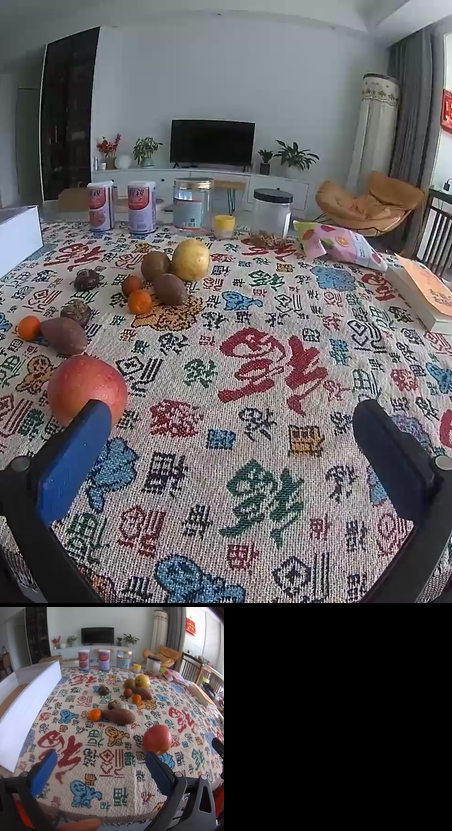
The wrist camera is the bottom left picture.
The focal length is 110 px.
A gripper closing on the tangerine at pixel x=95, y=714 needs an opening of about 3.5 centimeters.
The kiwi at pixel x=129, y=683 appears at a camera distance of 37.8 centimeters.
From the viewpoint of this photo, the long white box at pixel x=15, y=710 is 19.7 centimeters away.
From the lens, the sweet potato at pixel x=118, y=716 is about 26.0 centimeters away.
